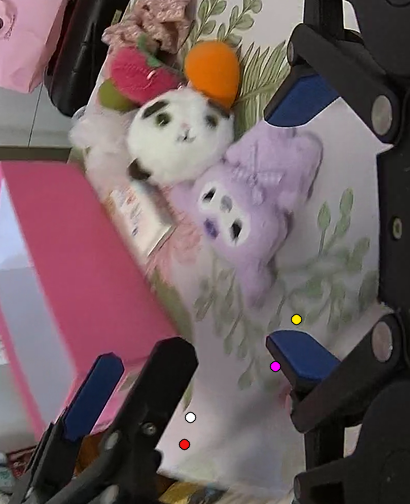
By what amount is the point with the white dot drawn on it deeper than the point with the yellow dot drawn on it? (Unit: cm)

9

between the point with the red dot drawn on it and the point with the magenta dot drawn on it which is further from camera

point with the red dot drawn on it

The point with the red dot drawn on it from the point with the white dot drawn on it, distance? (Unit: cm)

4

